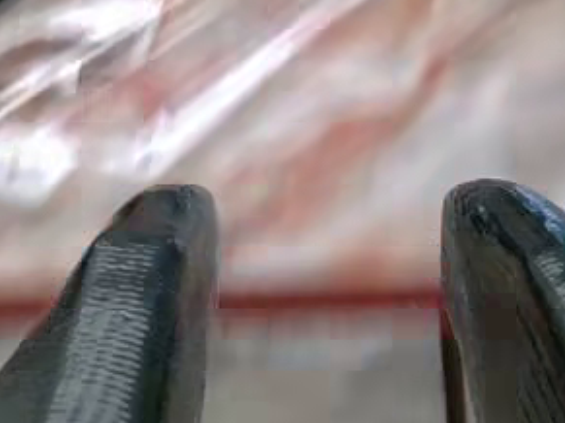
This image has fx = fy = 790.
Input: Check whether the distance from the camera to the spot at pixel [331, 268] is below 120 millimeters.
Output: No.
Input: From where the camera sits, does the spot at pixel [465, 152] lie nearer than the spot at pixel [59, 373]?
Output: No.
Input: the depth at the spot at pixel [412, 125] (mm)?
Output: 276 millimeters.
